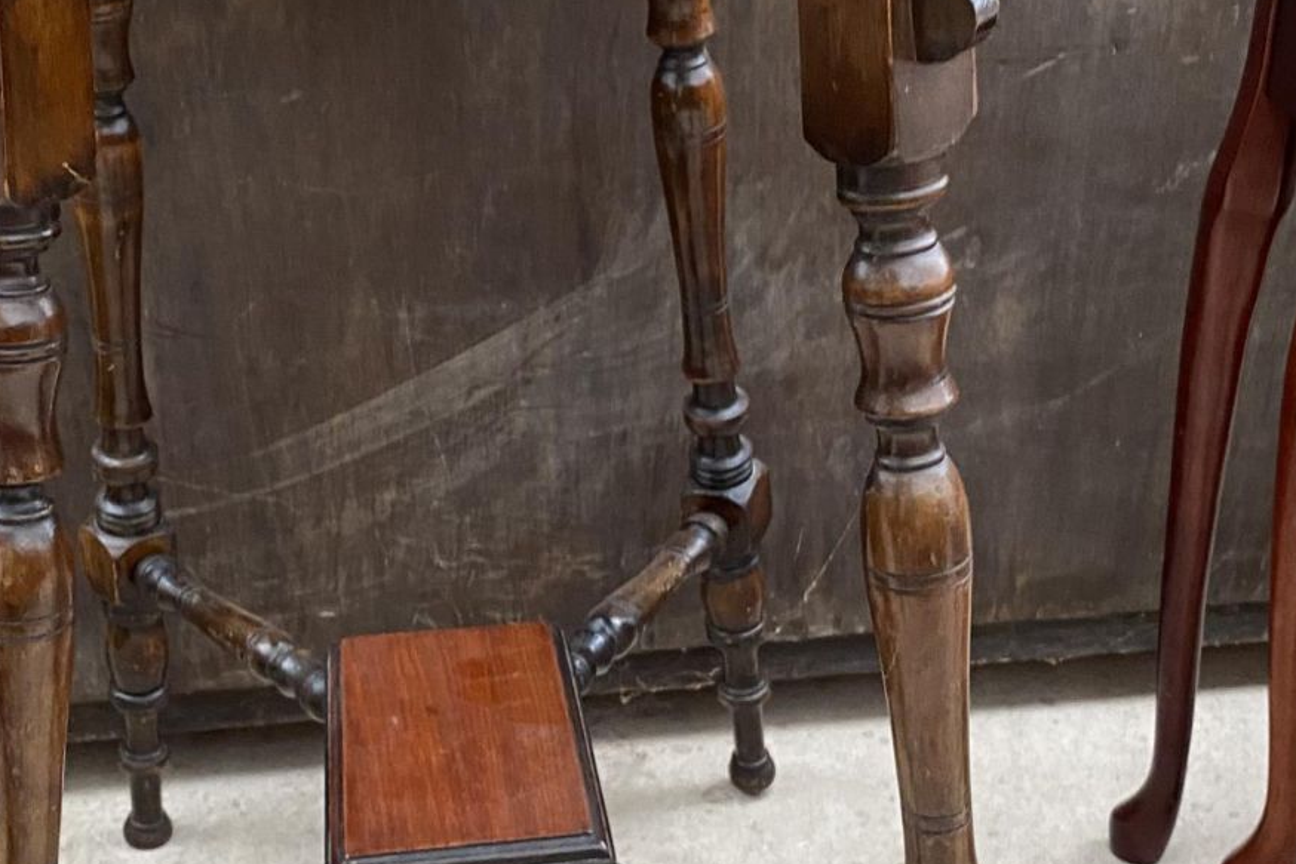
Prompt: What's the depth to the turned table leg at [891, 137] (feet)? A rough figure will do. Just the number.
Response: 3

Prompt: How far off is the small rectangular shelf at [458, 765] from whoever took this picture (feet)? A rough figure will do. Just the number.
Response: 4

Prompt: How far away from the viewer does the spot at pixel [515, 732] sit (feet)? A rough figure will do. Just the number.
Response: 4

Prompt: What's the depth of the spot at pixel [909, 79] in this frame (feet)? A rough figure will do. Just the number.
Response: 3

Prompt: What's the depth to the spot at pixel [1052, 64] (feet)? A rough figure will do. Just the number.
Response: 5

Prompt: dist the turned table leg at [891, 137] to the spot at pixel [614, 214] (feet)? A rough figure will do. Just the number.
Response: 2

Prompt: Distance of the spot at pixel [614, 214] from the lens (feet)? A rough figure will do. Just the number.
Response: 5

